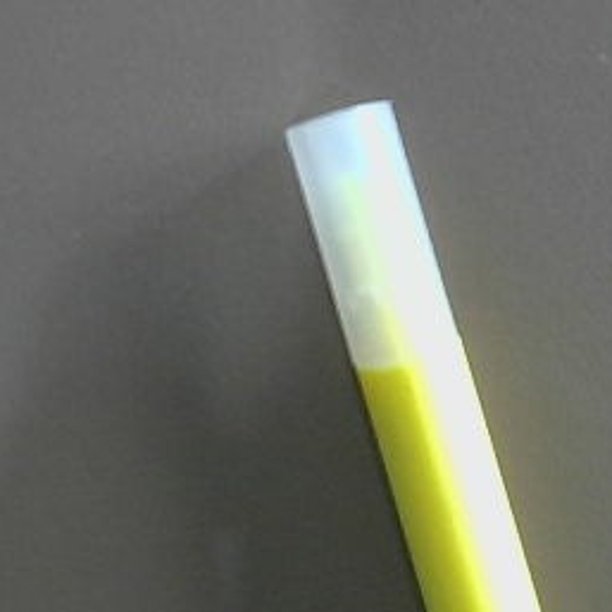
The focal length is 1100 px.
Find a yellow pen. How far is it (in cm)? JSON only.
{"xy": [346, 151], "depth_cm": 15.1}
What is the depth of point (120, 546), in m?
0.163
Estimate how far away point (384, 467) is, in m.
0.163
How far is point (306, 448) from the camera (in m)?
0.163
